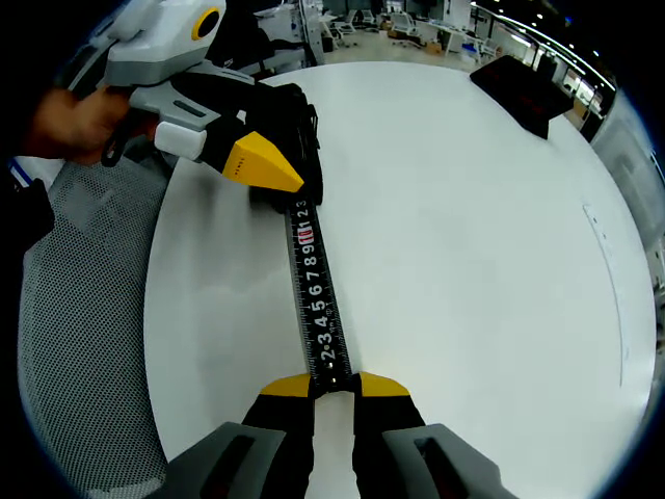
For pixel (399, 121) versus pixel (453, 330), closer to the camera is pixel (453, 330).
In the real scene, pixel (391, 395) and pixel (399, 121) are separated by 26.4 centimetres, point to point.
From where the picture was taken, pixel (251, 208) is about 18.1 centimetres away.
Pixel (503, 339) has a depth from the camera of 12.1 centimetres.
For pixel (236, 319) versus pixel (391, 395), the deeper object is pixel (236, 319).
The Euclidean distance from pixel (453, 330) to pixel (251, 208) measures 18.8 centimetres.
